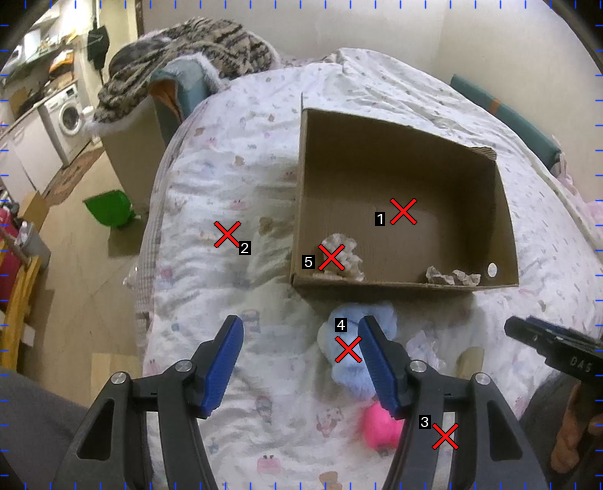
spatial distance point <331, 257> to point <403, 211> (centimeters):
14.0
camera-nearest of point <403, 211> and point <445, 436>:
point <445, 436>
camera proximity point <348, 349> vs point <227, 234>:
point <348, 349>
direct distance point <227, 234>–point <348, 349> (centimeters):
21.0
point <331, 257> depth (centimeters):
26.8
